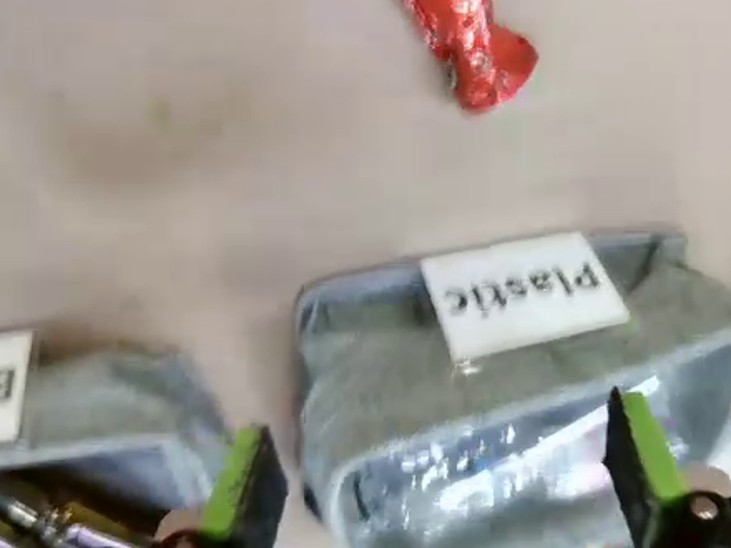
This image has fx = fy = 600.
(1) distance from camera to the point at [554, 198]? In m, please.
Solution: 0.36 metres
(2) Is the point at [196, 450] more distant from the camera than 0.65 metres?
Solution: No
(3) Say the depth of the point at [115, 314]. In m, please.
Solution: 0.34 metres
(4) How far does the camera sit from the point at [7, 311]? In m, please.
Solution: 0.32 metres
